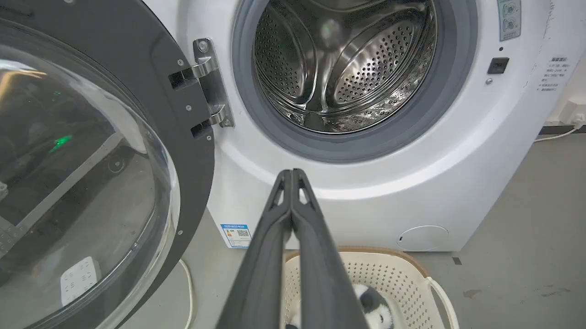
How far apart are point (112, 202) and point (504, 33) in real space, point to point (millimetres)? Roughly is fine. Number only.
555
Can you tell if point (158, 57) is more than 100 millimetres away from the camera?
yes
depth from camera for point (112, 202)
I need it in millimetres. Roughly is fine. Number only.
282
Find the distance between point (155, 113) and point (158, 57). I need it in millimetres. Roughly is fine. Number only.
65
Which of point (504, 33) and point (377, 190) is at the greater distance from the camera?
point (377, 190)
